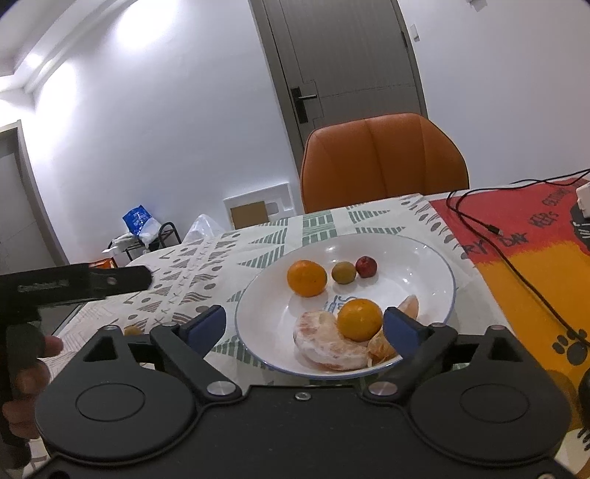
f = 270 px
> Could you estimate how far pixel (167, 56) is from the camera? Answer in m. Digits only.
1.395
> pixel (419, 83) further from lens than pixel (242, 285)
yes
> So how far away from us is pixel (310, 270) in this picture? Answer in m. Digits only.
0.289
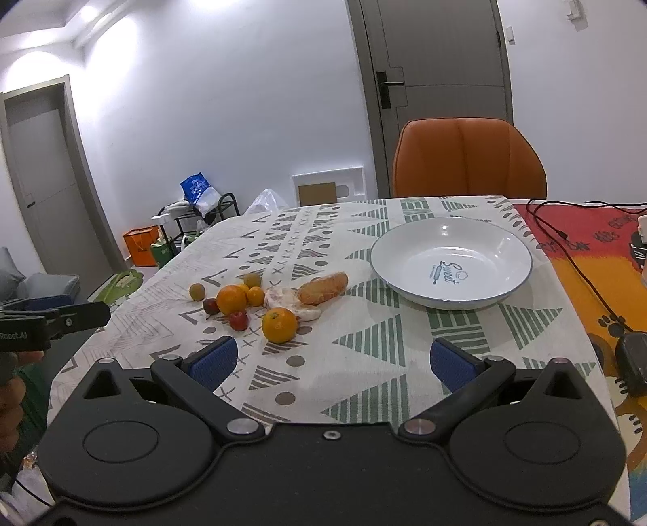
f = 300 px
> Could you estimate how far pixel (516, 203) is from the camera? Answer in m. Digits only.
0.565
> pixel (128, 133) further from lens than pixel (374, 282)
yes
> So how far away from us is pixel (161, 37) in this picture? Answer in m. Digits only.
1.472
